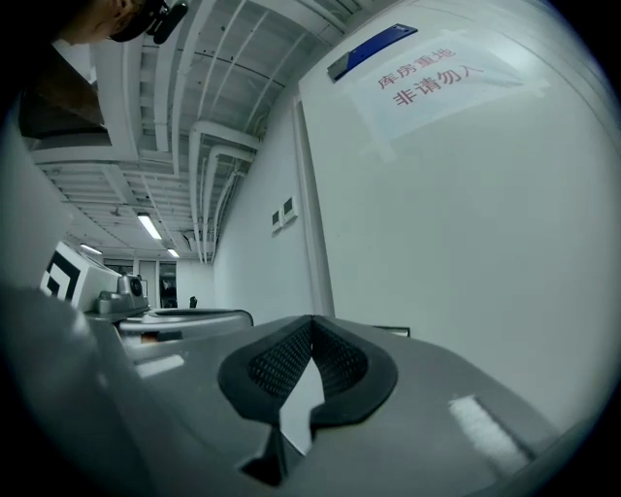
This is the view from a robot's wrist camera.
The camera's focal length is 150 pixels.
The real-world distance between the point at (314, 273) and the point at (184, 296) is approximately 547.3 cm.
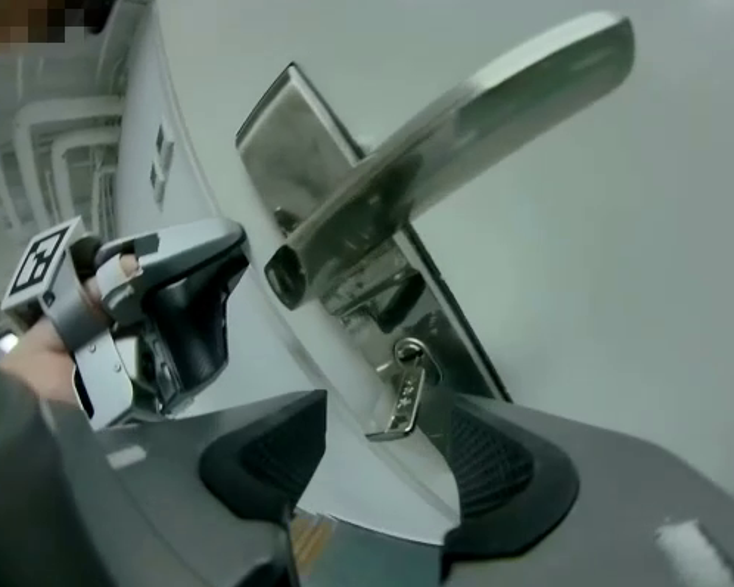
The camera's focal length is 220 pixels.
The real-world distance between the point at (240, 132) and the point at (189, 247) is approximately 9.5 cm.
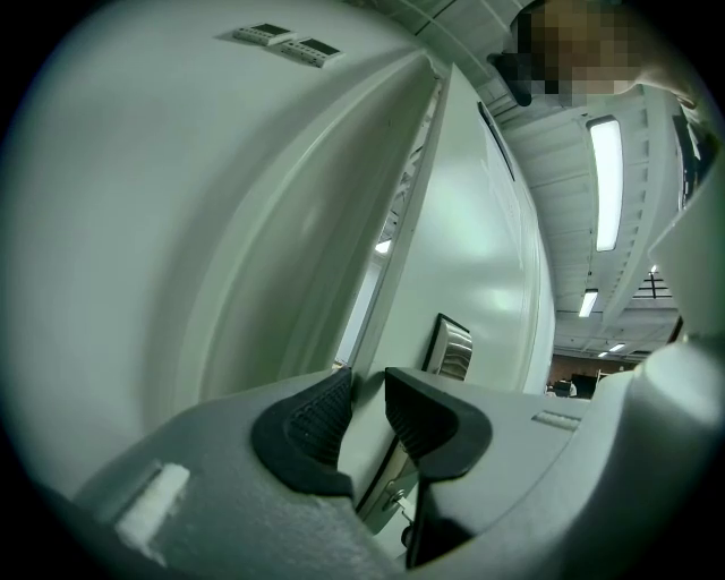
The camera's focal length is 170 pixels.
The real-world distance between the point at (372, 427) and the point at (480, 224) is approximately 24.7 cm.
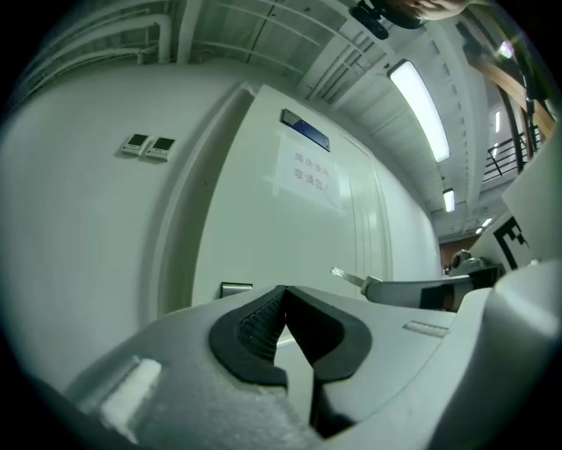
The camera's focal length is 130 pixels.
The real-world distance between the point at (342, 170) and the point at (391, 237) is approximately 58.0 cm.
